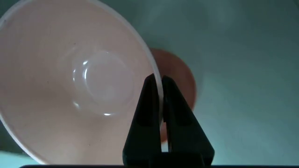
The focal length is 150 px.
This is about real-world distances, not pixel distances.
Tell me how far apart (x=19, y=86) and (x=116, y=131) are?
0.101 meters

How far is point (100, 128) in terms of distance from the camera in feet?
0.545

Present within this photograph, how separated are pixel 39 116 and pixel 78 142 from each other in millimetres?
47

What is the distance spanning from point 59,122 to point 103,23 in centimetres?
11.4

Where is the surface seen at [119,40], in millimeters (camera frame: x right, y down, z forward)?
(-26, -39, 135)

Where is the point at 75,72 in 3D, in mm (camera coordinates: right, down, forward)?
(-78, -13, 163)

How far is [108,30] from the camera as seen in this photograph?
12.9 cm

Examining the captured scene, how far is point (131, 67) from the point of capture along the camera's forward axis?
14.9 cm

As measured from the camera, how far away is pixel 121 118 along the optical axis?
162mm

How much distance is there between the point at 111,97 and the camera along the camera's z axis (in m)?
0.164

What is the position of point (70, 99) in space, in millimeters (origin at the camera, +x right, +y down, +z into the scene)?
(-89, 17, 172)

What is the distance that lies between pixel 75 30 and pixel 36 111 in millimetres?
91

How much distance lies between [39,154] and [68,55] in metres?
0.098

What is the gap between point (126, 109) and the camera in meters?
0.162

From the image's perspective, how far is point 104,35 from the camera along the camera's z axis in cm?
13.7

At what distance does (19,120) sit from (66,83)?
0.172ft

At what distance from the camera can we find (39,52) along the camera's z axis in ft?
0.458

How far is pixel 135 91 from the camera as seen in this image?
15.5cm
